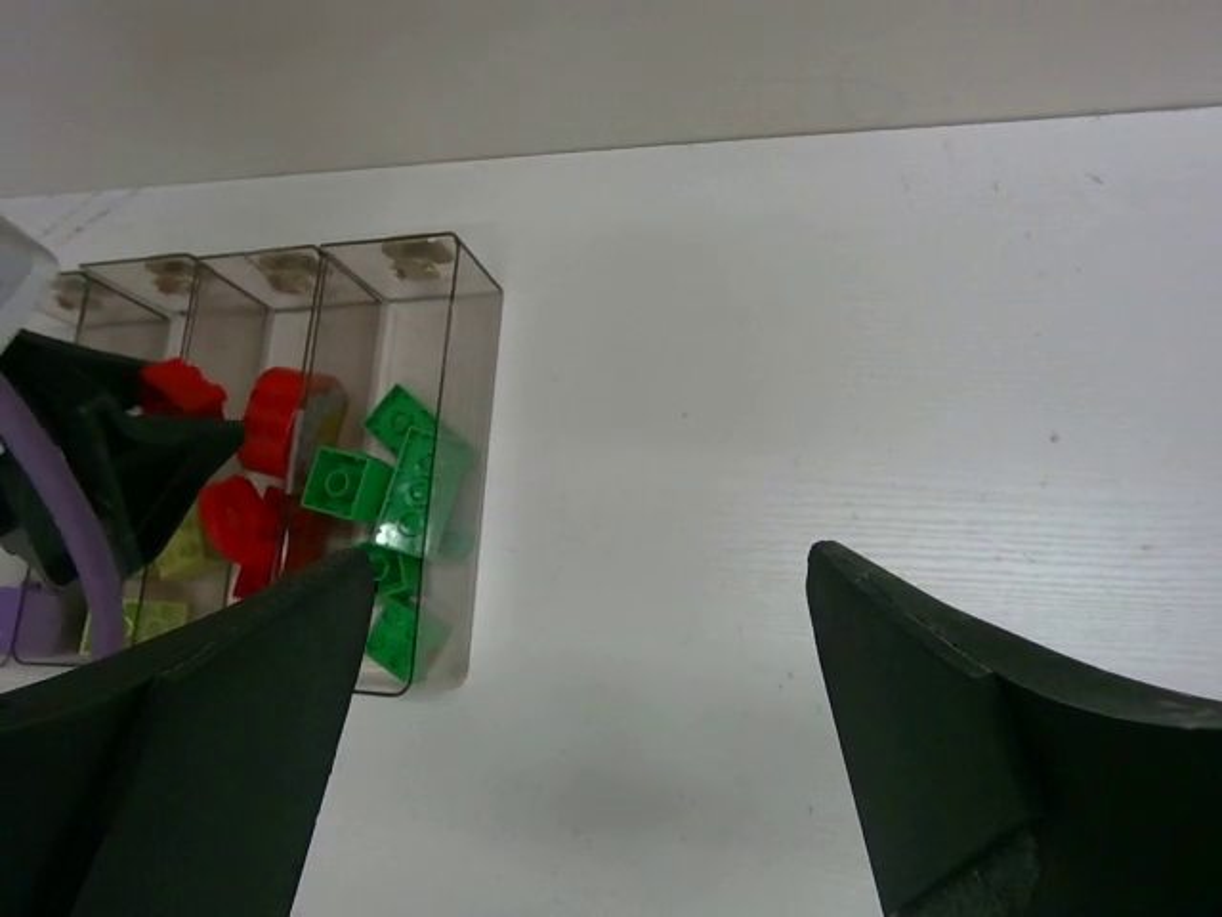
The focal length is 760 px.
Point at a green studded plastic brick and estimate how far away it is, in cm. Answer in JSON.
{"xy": [346, 486], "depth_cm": 37.2}
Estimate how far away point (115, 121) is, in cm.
45.4
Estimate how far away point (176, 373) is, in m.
0.339
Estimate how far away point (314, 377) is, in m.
0.401
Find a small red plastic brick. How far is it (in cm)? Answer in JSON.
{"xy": [176, 386], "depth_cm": 33.4}
